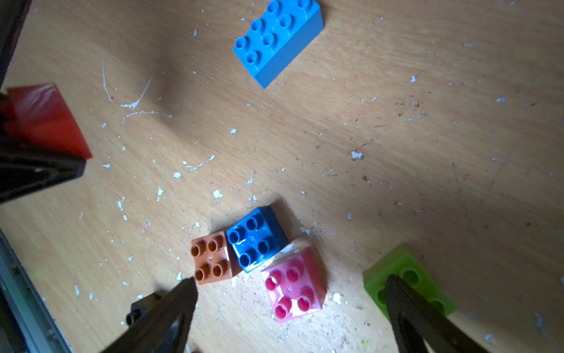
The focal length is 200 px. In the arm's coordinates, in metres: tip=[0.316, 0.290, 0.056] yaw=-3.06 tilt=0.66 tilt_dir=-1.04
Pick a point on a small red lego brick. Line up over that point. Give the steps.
Small red lego brick: pixel (294, 286)
Spot straight below the gripper: (301, 268)
Offset right in the picture: about -0.004 m
Offset up in the picture: about -0.011 m
Picture right, in the arm's axes = (cos(yaw), sin(yaw)) = (cos(-3.06), sin(-3.06)) = (-0.997, -0.082)
Picture up, in the arm's axes = (-sin(yaw), cos(yaw)) = (0.082, -0.997)
Move = offset right * picture right + offset up * picture up = -0.004 * (-0.997, -0.082) + (-0.011) * (0.082, -0.997) = (0.003, 0.011) m
Target = tip + move = (0.316, 0.290) + (0.003, 0.011) = (0.319, 0.301) m
Distance to move = sqrt(0.003^2 + 0.011^2) = 0.011 m
Already lined up (within 0.02 m)? 0.011 < 0.02, so yes
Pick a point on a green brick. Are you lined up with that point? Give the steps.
Green brick: pixel (398, 262)
Spot straight below the gripper: (301, 268)
Offset right in the picture: about 0.054 m
Offset up in the picture: about 0.009 m
Picture right, in the arm's axes = (cos(yaw), sin(yaw)) = (cos(-3.06), sin(-3.06)) = (-0.997, -0.082)
Picture up, in the arm's axes = (-sin(yaw), cos(yaw)) = (0.082, -0.997)
Move = offset right * picture right + offset up * picture up = 0.054 * (-0.997, -0.082) + 0.009 * (0.082, -0.997) = (-0.053, -0.013) m
Target = tip + move = (0.316, 0.290) + (-0.053, -0.013) = (0.263, 0.277) m
Distance to move = sqrt((-0.053)^2 + (-0.013)^2) = 0.055 m
Lined up (within 0.02 m)? 0.055 >= 0.02, so no
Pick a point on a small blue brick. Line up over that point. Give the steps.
Small blue brick: pixel (288, 26)
Spot straight below the gripper: (301, 268)
Offset right in the picture: about -0.007 m
Offset up in the picture: about 0.151 m
Picture right, in the arm's axes = (cos(yaw), sin(yaw)) = (cos(-3.06), sin(-3.06)) = (-0.997, -0.082)
Picture up, in the arm's axes = (-sin(yaw), cos(yaw)) = (0.082, -0.997)
Move = offset right * picture right + offset up * picture up = -0.007 * (-0.997, -0.082) + 0.151 * (0.082, -0.997) = (0.019, -0.150) m
Target = tip + move = (0.316, 0.290) + (0.019, -0.150) = (0.335, 0.140) m
Distance to move = sqrt(0.019^2 + (-0.150)^2) = 0.151 m
Already lined up (within 0.02 m)? 0.151 >= 0.02, so no
